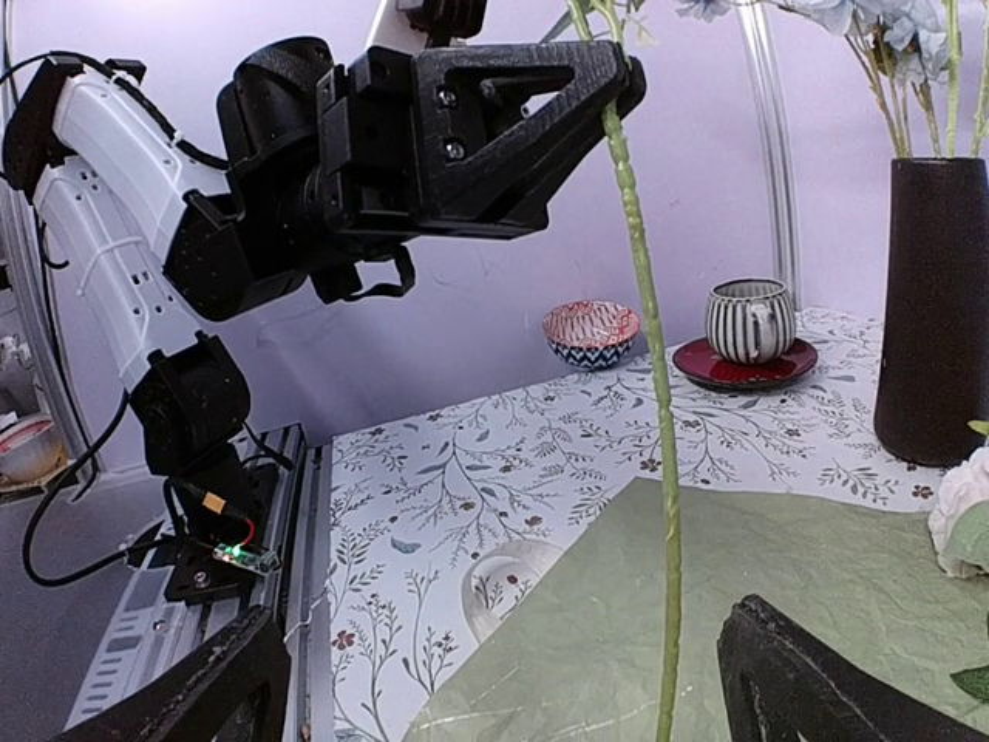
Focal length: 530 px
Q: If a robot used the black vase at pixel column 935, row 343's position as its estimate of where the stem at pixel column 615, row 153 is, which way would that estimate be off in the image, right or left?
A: right
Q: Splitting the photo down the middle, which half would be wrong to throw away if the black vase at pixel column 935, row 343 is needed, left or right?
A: right
